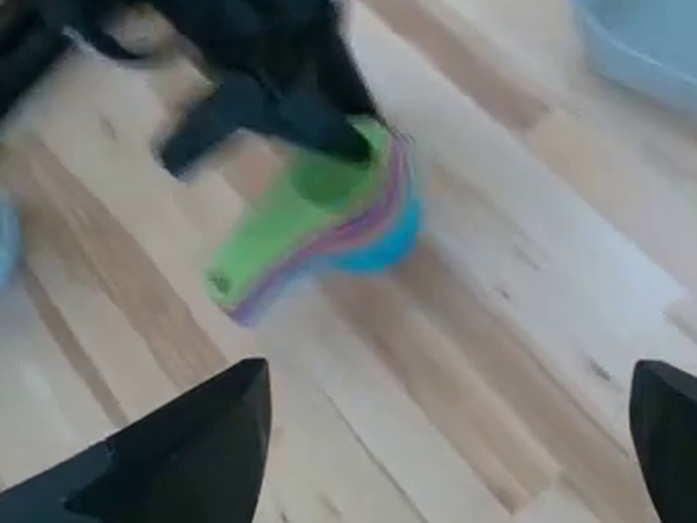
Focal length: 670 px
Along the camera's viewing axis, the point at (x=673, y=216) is 0.413 m out.
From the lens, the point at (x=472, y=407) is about 0.430 m away.
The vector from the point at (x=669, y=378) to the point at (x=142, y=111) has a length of 0.563 m.
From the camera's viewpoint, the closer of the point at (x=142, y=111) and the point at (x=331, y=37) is the point at (x=331, y=37).
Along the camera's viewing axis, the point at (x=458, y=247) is 0.459 m out.
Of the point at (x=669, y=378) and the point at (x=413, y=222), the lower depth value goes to the point at (x=669, y=378).
